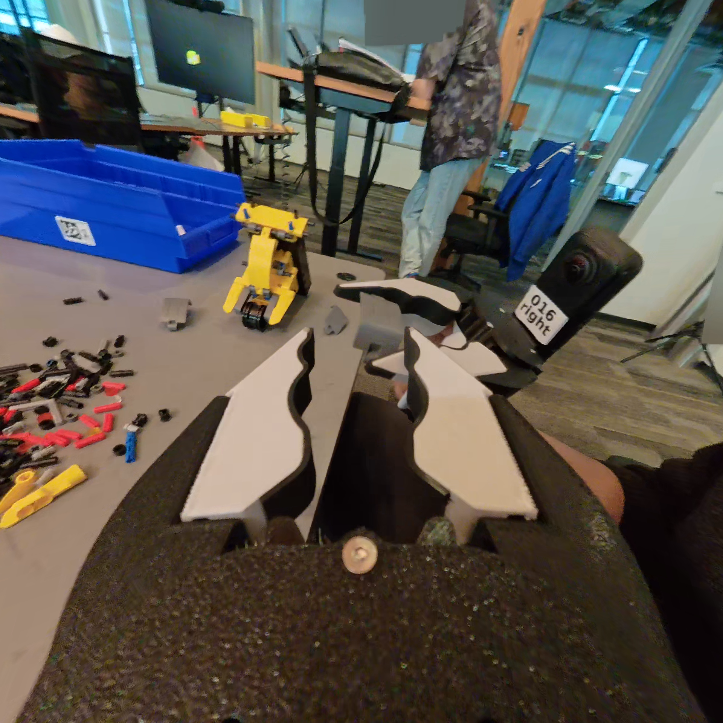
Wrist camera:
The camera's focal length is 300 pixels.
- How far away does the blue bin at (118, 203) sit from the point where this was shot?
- 36.2cm
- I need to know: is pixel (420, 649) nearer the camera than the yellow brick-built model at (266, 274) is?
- yes
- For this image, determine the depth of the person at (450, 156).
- 155.5cm
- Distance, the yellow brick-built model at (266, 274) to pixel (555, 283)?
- 26.6cm
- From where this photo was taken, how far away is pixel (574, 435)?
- 139.9cm
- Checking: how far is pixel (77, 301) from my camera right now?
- 32.8cm
